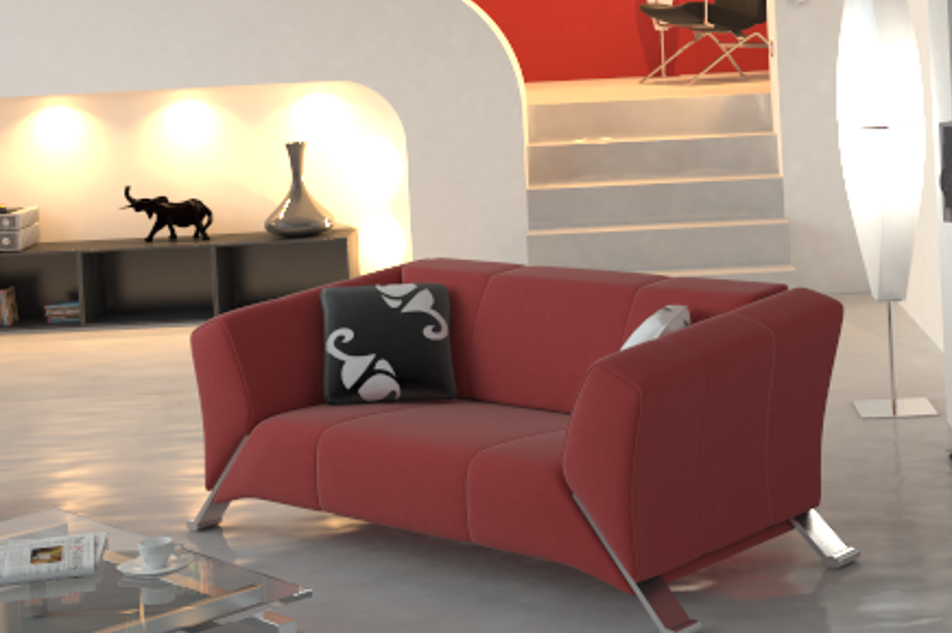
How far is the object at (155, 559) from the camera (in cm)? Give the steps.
Edge pixels: (118, 565), (189, 562)
Physical span ≈ 16.7 cm
Apparent span = √((189 − 118)² + (565 − 562)²) = 71 px
Focal length ≈ 1940 px
Distance = focal length × physical span ÷ apparent span = 1940 × 16.7 ÷ 71 = 456.3 cm
